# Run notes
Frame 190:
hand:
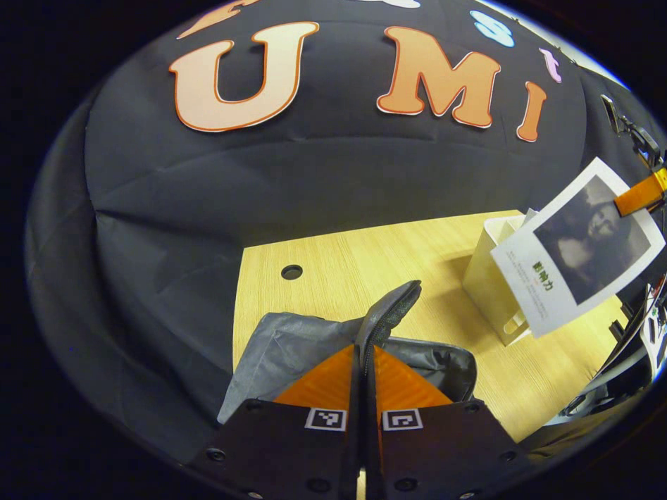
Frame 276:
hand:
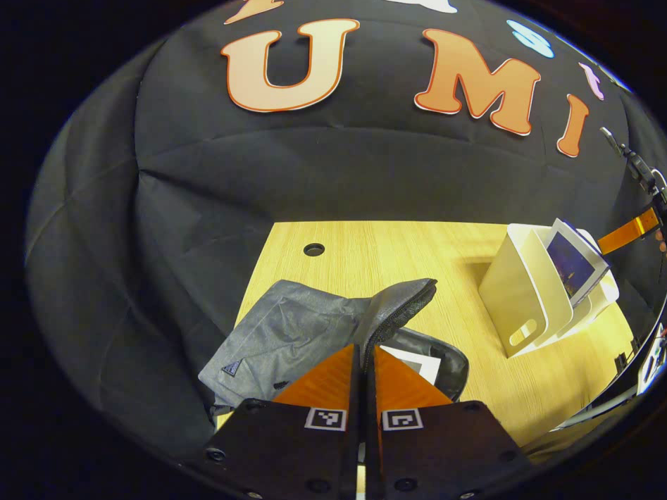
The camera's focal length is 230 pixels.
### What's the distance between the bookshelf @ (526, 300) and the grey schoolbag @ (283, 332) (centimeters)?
Somewhere around 44.4 cm.

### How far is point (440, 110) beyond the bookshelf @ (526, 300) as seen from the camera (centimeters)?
It's 12.4 cm farther away.

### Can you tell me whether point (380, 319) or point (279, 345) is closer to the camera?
Point (380, 319), I think.

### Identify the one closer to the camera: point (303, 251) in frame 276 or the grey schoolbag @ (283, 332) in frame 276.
That would be the grey schoolbag @ (283, 332) in frame 276.

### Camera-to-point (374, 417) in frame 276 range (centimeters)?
Estimated at 6.3 cm.

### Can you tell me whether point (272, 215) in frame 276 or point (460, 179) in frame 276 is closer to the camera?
Point (460, 179) in frame 276 is in front.

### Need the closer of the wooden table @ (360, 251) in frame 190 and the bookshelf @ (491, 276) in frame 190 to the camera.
It's the bookshelf.

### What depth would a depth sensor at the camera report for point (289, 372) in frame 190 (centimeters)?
Depth: 32.3 cm.

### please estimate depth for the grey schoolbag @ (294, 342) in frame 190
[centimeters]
The depth is 36.8 cm.

